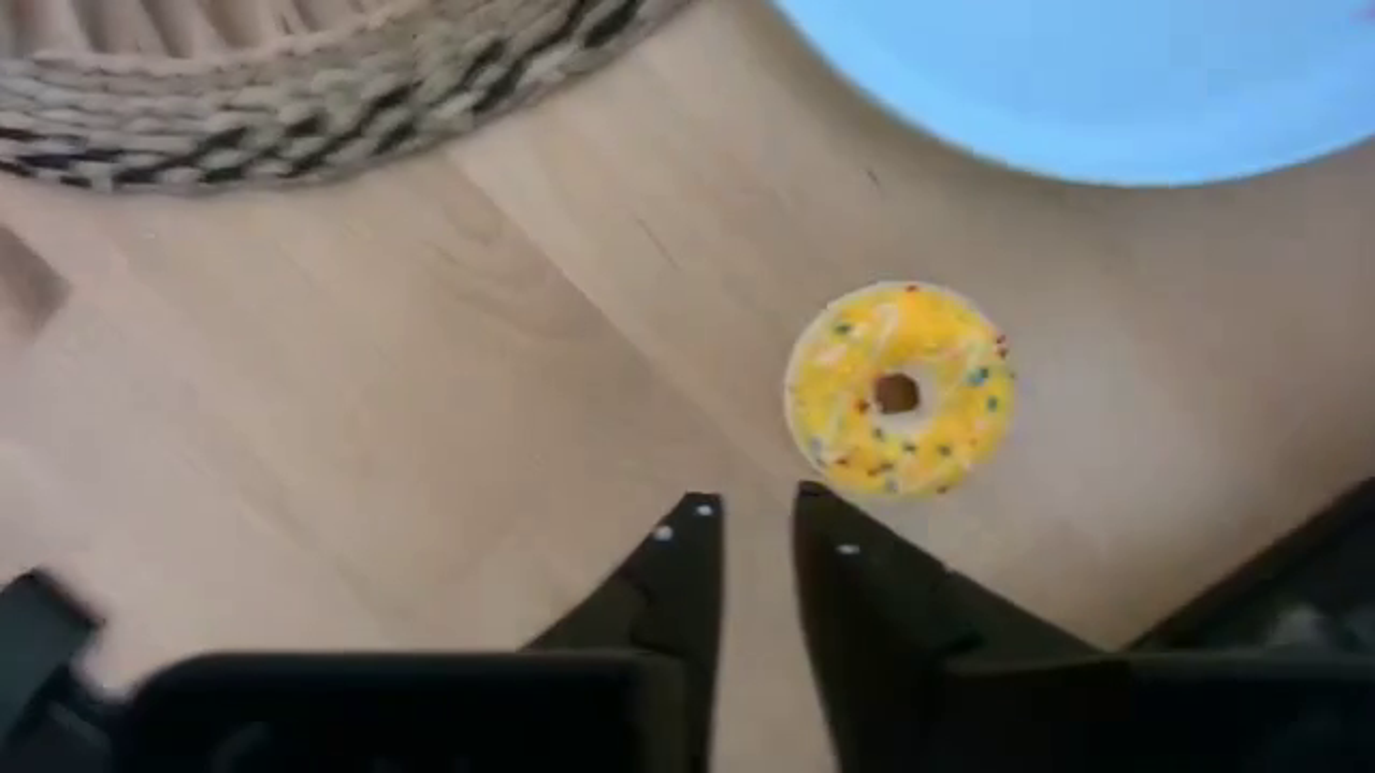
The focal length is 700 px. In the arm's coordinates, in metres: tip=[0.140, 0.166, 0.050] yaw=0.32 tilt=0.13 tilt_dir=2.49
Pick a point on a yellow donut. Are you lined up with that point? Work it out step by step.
Yellow donut: pixel (899, 385)
Going straight down, the gripper lands at: (760, 419)
Offset right in the image ≈ 0.027 m
Offset up in the image ≈ 0.013 m
Image right, in the arm's axes = (cos(yaw), sin(yaw)) = (cos(0.32), sin(0.32)) = (0.949, 0.315)
Image up, in the arm's axes = (-sin(yaw), cos(yaw)) = (-0.315, 0.949)
Move = offset right × image right + offset up × image up = 0.027 × (0.949, 0.315) + 0.013 × (-0.315, 0.949) = (0.022, 0.021) m
Goal = tip + move = (0.140, 0.166) + (0.022, 0.021) = (0.162, 0.187) m
Distance to move = √(0.022² + 0.021²) = 0.030 m
Lined up (within 0.02 m)? 0.030 ≥ 0.02, so no
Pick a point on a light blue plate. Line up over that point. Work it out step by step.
Light blue plate: pixel (1120, 93)
Going straight down, the gripper lands at: (760, 419)
Offset right in the image ≈ 0.063 m
Offset up in the image ≈ 0.067 m
Image right, in the arm's axes = (cos(yaw), sin(yaw)) = (cos(0.32), sin(0.32)) = (0.949, 0.315)
Image up, in the arm's axes = (-sin(yaw), cos(yaw)) = (-0.315, 0.949)
Move = offset right × image right + offset up × image up = 0.063 × (0.949, 0.315) + 0.067 × (-0.315, 0.949) = (0.039, 0.083) m
Goal = tip + move = (0.140, 0.166) + (0.039, 0.083) = (0.179, 0.249) m
Distance to move = √(0.039² + 0.083²) = 0.092 m
Lined up before the move (within 0.02 m)? 0.092 ≥ 0.02, so no
